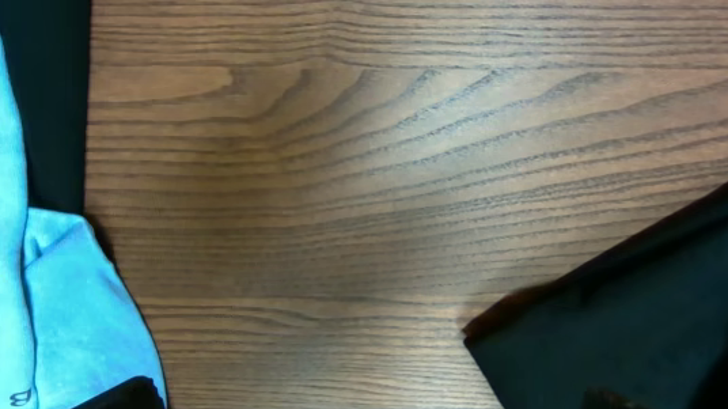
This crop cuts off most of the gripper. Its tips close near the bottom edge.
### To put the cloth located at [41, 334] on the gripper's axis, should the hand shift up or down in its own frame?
To aim directly at the cloth located at [41, 334], the end effector must shift, in its own frame, down.

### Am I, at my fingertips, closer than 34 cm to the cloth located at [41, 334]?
Yes

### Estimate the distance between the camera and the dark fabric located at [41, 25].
The camera is 20.0 cm from the dark fabric located at [41, 25].

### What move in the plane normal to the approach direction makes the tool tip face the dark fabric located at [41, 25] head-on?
Move 15.1 cm left and 7.5 cm up.

